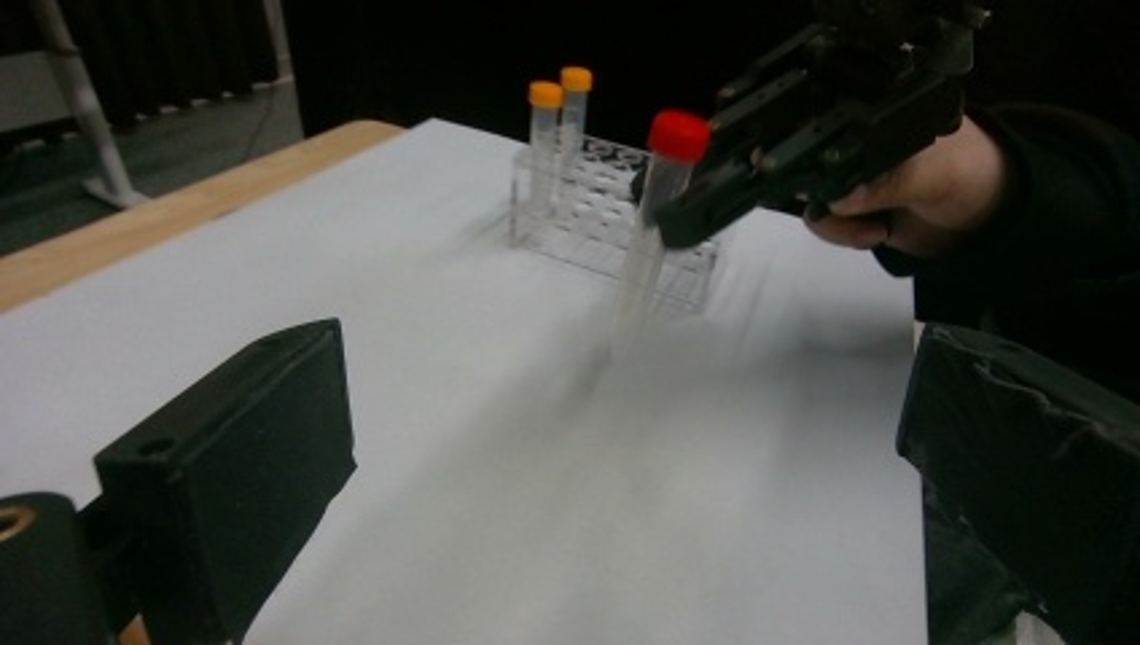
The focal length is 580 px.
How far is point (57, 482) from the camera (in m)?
0.253
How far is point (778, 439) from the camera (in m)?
0.318
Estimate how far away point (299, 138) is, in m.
2.035
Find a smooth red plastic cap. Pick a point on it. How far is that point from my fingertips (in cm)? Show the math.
Where the fingertips would meet: at (623, 357), depth ≈ 11.2 cm
Smooth red plastic cap: at (678, 133), depth ≈ 21.1 cm
Forward = object depth - fingertip depth = 21.1 - 11.2 = 9.9 cm
Right of the fingertips ≈ 3.0 cm
Down from the fingertips ≈ -7.6 cm
Distance = sqrt(forward^2 + right^2 + down^2) = sqrt(9.9^2 + 3.0^2 + (-7.6)^2) = 12.8 cm
